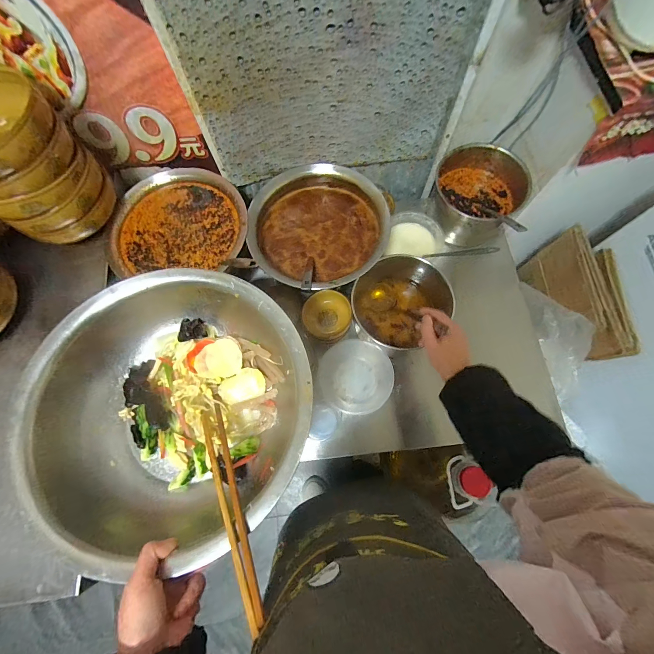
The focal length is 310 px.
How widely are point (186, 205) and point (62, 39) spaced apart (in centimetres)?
29.0

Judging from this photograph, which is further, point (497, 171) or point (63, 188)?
point (497, 171)

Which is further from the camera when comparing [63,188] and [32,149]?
[63,188]

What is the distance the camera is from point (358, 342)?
67.2cm

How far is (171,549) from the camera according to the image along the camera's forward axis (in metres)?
0.322

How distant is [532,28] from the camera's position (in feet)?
1.762

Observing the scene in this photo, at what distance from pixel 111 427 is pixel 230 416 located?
167 millimetres

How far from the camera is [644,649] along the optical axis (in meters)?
0.165

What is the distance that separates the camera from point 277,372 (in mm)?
455

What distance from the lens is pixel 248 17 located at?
43.6 cm

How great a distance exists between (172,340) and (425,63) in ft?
2.006

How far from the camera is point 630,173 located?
29.96 inches

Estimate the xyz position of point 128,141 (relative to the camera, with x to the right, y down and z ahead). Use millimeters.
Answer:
(-417, -391, 660)

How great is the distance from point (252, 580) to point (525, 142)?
2.883 feet

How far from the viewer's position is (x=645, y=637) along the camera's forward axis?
0.167m

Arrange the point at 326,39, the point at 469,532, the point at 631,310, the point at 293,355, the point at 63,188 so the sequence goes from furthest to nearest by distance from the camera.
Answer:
the point at 469,532, the point at 631,310, the point at 63,188, the point at 326,39, the point at 293,355

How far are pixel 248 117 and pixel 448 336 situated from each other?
0.518 metres

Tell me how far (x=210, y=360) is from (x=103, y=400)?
157mm

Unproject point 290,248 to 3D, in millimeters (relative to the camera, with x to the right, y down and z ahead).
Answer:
(-81, -173, 697)

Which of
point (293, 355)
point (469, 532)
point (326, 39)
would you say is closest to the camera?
point (293, 355)

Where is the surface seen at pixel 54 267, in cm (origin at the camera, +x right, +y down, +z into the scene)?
(-56.8, -12.4, 65.3)

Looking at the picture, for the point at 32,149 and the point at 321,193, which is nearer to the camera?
the point at 32,149

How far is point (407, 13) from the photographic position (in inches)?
18.02
